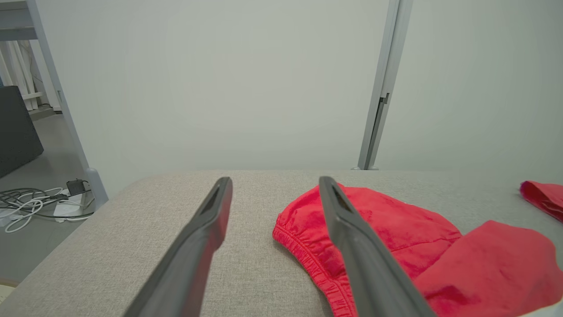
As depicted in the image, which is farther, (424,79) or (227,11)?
(424,79)

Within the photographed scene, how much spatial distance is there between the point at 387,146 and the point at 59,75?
3.514ft

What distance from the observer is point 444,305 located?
17.8 centimetres

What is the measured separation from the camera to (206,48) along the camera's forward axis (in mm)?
623

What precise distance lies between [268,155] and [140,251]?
0.535 meters

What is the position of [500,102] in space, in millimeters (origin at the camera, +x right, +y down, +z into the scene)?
(753, -193, 730)

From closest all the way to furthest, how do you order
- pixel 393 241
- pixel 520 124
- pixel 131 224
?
pixel 393 241
pixel 131 224
pixel 520 124

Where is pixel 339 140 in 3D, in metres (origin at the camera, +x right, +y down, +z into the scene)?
(0.200, -0.064, 0.760)

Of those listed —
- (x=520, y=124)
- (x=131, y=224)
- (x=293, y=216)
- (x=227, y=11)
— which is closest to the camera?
(x=293, y=216)

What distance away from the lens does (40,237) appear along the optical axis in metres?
0.770

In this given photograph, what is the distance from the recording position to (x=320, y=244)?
9.67 inches

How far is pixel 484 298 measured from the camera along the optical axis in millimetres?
180

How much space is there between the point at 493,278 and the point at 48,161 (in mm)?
2084

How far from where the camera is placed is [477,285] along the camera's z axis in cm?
18.6

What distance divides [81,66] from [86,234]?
22.65 inches

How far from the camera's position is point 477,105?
0.733m

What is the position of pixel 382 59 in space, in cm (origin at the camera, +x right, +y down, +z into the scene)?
(30.5, -29.8, 66.6)

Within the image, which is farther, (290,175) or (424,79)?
(424,79)

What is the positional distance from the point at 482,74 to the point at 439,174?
46.4 cm

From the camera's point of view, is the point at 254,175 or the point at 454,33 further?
the point at 454,33

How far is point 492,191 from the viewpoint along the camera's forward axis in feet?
1.352

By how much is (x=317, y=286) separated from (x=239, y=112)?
0.585 m

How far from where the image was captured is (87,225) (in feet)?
1.066
